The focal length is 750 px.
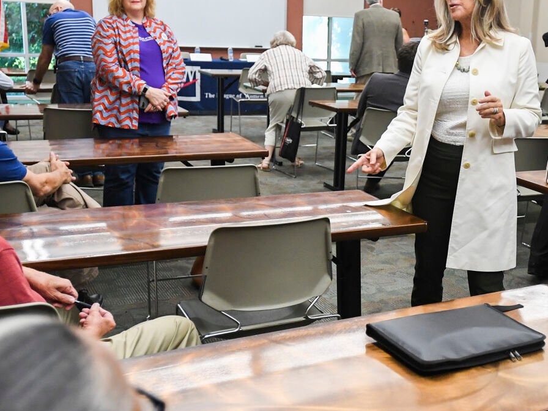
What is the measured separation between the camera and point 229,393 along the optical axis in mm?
1416

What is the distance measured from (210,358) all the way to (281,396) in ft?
0.75

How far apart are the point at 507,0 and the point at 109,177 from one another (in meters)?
9.31

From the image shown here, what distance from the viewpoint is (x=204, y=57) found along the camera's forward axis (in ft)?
35.4

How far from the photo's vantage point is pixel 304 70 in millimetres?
7267

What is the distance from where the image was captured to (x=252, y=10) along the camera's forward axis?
1203 centimetres

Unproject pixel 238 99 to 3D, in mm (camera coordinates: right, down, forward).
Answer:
(-410, -1284, 9338)

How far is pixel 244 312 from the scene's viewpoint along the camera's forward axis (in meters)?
2.70

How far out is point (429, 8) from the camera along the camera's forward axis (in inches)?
513

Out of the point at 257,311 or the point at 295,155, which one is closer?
the point at 257,311

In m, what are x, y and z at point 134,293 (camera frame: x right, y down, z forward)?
(-0.73, 0.47, 4.04)

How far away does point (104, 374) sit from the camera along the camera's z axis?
58cm

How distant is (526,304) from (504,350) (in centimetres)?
38

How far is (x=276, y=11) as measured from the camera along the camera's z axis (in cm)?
1215

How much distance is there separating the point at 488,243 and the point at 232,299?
103 cm

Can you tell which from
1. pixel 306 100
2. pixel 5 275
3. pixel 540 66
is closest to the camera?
pixel 5 275

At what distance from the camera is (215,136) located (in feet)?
15.2

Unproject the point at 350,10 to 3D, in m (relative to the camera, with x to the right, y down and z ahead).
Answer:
(1.29, -3.25, 12.70)

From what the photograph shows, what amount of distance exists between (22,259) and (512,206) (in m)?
1.76

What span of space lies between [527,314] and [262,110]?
1014 cm

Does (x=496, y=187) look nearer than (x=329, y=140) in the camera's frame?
Yes

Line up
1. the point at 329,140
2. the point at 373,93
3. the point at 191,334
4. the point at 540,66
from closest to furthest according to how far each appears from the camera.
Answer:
the point at 191,334
the point at 373,93
the point at 329,140
the point at 540,66
